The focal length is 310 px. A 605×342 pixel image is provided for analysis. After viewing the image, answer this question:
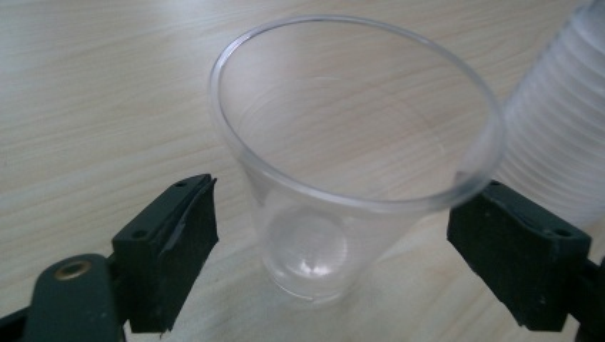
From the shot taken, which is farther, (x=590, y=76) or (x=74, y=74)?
(x=74, y=74)

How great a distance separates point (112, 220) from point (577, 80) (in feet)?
0.680

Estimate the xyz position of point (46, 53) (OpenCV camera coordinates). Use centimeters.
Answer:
(-18.1, -8.4, 21.7)

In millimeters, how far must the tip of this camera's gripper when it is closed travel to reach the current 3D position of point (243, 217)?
60

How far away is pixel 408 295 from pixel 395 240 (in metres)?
0.025

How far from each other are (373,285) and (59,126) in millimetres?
195

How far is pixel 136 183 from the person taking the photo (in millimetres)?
161

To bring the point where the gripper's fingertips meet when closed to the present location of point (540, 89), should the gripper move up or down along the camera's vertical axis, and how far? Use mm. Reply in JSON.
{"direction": "up", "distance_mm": 43}

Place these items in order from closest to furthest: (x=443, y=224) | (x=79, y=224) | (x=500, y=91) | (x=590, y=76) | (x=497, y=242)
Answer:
(x=497, y=242), (x=590, y=76), (x=79, y=224), (x=443, y=224), (x=500, y=91)

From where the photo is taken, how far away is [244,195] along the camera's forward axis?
164 millimetres

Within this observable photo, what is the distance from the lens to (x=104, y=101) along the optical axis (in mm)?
195

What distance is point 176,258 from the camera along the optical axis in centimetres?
7.2

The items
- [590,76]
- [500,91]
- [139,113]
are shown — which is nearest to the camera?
[590,76]

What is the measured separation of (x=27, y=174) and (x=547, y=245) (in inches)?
8.40

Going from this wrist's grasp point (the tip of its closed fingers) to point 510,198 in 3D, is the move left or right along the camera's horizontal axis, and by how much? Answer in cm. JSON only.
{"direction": "right", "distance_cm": 4.3}

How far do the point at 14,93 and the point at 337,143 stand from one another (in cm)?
20.3

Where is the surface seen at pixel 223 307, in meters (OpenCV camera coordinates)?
(-0.033, 0.057, 0.129)

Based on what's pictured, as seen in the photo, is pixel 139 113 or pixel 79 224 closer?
pixel 79 224

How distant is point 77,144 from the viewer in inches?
6.78

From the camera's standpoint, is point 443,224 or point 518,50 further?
point 518,50

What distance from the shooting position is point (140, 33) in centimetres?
24.5

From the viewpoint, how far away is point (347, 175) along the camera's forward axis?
0.179 m

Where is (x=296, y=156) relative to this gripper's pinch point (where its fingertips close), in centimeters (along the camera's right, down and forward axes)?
(-1.4, -1.7, 7.1)

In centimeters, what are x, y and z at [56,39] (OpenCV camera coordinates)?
(-18.3, -9.8, 22.9)

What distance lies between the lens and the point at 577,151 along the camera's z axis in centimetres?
12.6

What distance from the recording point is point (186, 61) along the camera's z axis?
228 millimetres

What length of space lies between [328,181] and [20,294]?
14.4cm
